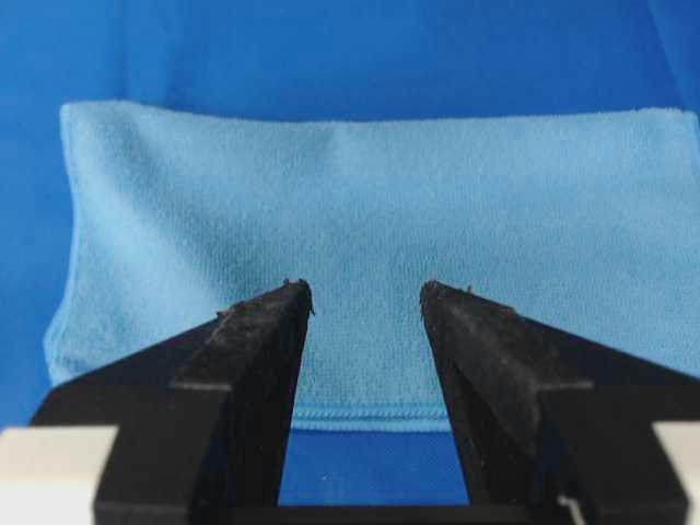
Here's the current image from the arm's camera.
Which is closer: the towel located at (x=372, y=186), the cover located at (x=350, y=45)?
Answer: The towel
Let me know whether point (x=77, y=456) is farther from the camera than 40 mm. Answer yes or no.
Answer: Yes
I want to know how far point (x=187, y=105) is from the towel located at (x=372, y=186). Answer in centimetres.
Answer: 11 cm
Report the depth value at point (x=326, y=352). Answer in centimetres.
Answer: 30 cm
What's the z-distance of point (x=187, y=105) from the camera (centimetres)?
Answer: 36 cm
